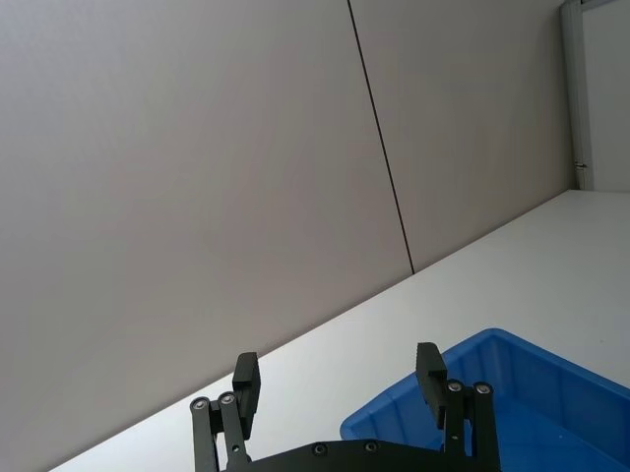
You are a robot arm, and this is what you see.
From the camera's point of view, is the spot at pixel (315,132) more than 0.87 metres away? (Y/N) N
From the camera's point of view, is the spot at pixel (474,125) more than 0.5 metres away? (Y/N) Y
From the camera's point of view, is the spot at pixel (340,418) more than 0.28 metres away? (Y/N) Y
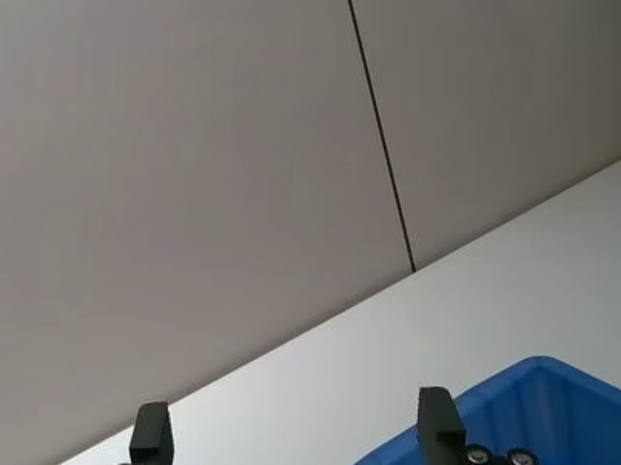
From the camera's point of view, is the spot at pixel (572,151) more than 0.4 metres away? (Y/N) Y
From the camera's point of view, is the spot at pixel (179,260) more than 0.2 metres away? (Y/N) Y
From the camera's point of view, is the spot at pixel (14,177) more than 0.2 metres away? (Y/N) Y
